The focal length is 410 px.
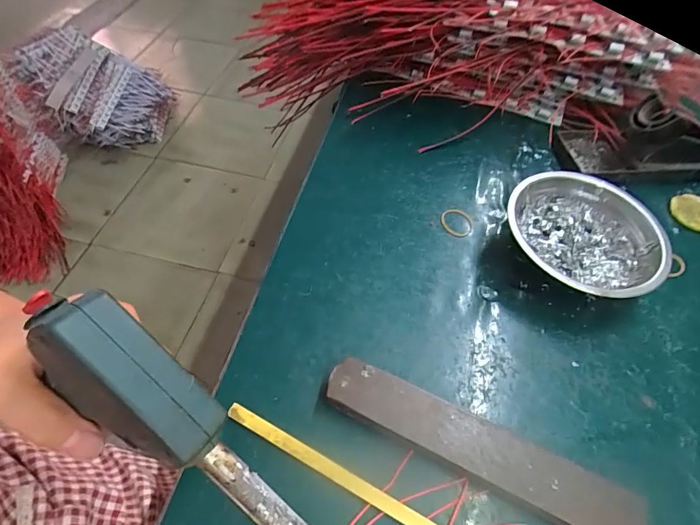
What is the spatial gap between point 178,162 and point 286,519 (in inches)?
56.04

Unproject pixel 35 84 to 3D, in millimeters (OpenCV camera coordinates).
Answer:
(-969, -549, 1262)

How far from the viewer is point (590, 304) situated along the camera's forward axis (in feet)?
1.108

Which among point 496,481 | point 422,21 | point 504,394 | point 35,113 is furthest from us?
point 35,113

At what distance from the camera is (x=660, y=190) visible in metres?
0.410

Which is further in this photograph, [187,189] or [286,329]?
[187,189]

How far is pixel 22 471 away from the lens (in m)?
0.312

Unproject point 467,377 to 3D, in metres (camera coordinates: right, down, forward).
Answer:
(0.085, 0.083, 0.296)

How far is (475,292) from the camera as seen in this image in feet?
1.107

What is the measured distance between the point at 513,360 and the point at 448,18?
31.5 centimetres

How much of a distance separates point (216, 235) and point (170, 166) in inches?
13.08

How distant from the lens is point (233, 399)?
0.276m

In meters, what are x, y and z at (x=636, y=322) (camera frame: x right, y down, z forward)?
(0.230, 0.048, 0.328)

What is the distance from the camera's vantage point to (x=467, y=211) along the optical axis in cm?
38.9

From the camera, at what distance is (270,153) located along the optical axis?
1909 mm

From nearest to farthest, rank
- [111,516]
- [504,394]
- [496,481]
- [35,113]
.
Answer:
1. [496,481]
2. [504,394]
3. [111,516]
4. [35,113]

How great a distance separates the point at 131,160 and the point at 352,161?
129.2 cm

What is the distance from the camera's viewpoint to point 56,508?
0.297 metres

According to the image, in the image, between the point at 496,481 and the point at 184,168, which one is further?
the point at 184,168

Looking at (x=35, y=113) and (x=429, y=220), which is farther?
(x=35, y=113)

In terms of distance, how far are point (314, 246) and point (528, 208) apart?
0.193 metres

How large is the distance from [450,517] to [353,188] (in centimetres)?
27.9

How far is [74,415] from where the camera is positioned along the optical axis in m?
0.199
